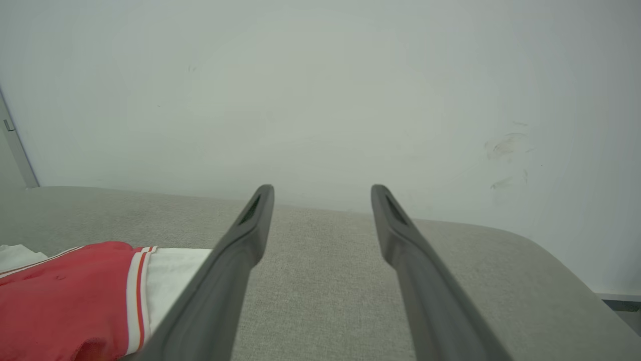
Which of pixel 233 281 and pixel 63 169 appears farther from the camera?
pixel 63 169

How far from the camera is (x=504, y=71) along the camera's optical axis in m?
0.495

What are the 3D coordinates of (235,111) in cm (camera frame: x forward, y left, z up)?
(59.4, 20.7, 16.5)

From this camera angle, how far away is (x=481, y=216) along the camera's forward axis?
0.611 meters

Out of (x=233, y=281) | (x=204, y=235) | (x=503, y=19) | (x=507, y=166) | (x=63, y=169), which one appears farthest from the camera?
(x=63, y=169)

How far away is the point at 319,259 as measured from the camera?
1.065 ft

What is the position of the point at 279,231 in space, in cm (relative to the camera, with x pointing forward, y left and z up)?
(38.1, 6.4, -8.4)

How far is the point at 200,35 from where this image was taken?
0.544 meters

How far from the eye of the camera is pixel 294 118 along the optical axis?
581 millimetres

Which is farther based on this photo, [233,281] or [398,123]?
[398,123]

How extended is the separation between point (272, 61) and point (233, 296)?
56.6cm

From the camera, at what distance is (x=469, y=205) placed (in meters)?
0.605

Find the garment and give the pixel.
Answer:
(65, 295)

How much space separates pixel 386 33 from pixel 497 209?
1.627 ft

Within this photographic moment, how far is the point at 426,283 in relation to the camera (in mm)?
65

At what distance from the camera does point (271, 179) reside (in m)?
0.645

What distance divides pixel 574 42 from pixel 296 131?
1.987 feet

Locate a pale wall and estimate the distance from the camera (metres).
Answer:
[320,90], 0.553 metres

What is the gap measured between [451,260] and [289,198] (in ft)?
1.379
